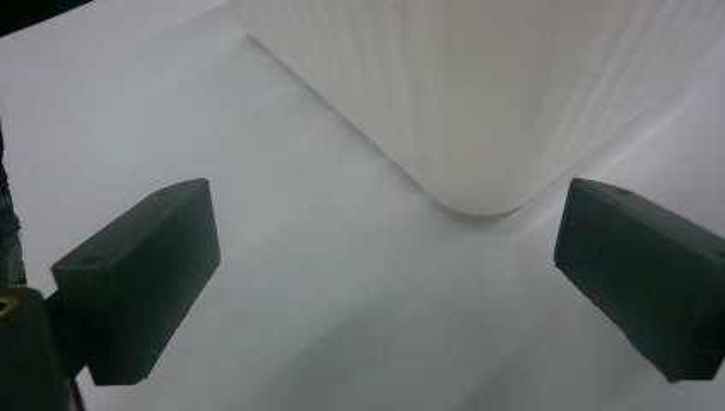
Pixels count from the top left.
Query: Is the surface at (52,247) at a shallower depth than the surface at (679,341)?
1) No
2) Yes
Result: 1) No
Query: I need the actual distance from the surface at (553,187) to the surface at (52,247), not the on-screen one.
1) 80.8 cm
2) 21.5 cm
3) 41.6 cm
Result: 2) 21.5 cm
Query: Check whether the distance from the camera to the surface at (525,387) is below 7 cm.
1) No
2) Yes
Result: 1) No
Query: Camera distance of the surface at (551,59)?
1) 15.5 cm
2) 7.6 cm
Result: 2) 7.6 cm
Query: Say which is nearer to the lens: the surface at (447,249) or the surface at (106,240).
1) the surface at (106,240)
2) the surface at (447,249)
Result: 1) the surface at (106,240)
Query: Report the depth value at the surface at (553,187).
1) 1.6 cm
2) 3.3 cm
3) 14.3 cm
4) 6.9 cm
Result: 3) 14.3 cm
